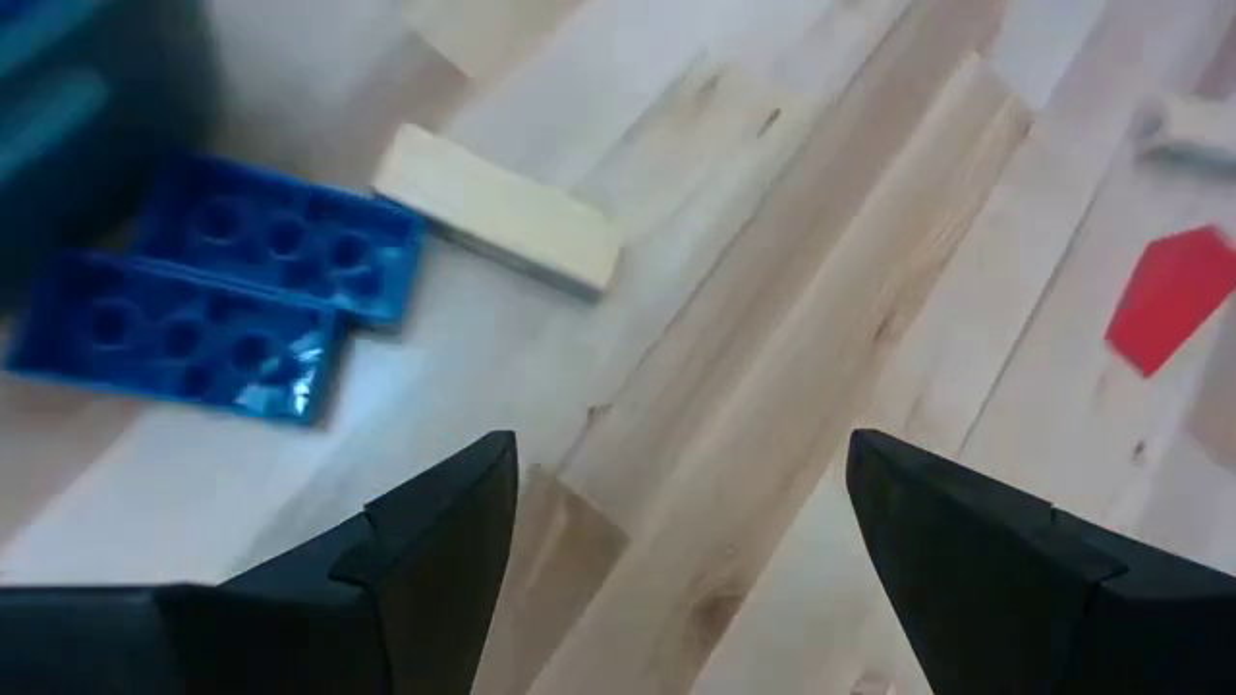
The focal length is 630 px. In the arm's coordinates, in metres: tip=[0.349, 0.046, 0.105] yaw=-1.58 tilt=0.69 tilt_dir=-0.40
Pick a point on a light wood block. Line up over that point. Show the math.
Light wood block: at (499, 205)
Going straight down, the gripper lands at: (565, 495)
Gap right in the picture ≈ -0.028 m
Gap up in the picture ≈ 0.085 m
Picture right, in the arm's axes = (cos(yaw), sin(yaw)) = (cos(-1.58), sin(-1.58)) = (-0.009, -1.000)
Picture up, in the arm's axes = (-sin(yaw), cos(yaw)) = (1.000, -0.009)
Move = gap right × picture right + gap up × picture up = -0.028 × (-0.009, -1.000) + 0.085 × (1.000, -0.009) = (0.085, 0.027) m
New position = tip + move = (0.349, 0.046) + (0.085, 0.027) = (0.434, 0.073) m
Distance to move = √(0.085² + 0.027²) = 0.089 m
Lined up before moving (within 0.02 m)? 0.089 ≥ 0.02, so no
